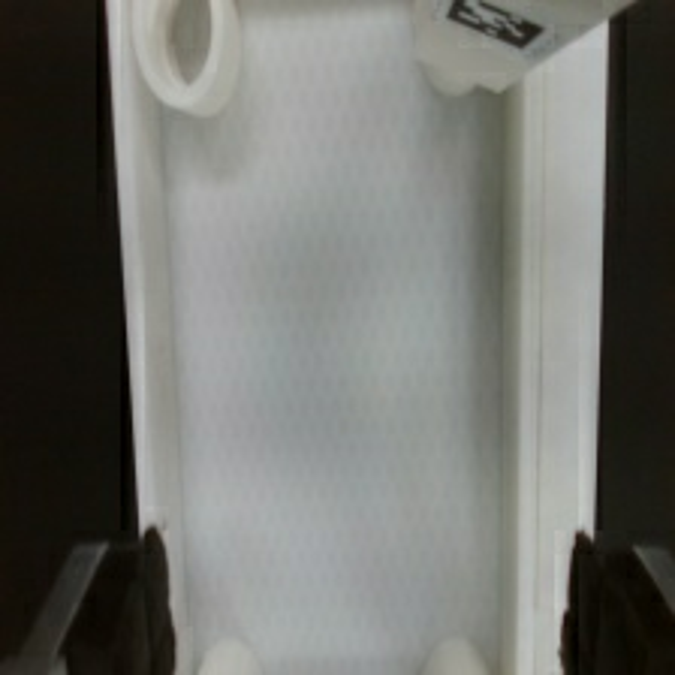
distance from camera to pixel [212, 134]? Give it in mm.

Around 197 millimetres.

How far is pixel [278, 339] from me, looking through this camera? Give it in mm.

Around 204 millimetres.

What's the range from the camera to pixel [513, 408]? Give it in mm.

Around 182 millimetres.

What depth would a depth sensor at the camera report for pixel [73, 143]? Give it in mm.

Around 203 millimetres.

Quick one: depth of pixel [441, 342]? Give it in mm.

Around 199 millimetres.

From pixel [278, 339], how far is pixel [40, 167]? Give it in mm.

Around 111 millimetres.

